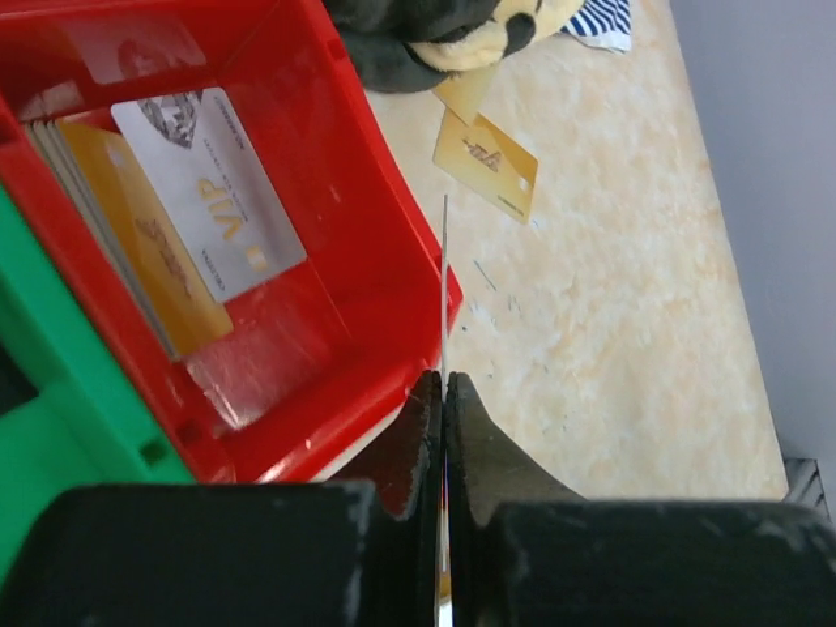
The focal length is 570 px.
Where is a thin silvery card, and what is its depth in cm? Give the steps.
Location: (184, 133)
Endpoints: (164, 95), (262, 283)
Size in the image = √((262 - 164)² + (283 - 95)²) = 212 px
Actual size ≈ 8.6 cm
Distance = focal length · actual size / size in the image = 570 · 8.6 / 212 = 23.1 cm
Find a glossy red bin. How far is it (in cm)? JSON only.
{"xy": [337, 325], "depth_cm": 27.5}
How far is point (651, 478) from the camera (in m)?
0.446
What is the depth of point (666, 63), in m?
0.555
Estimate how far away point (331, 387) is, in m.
0.248
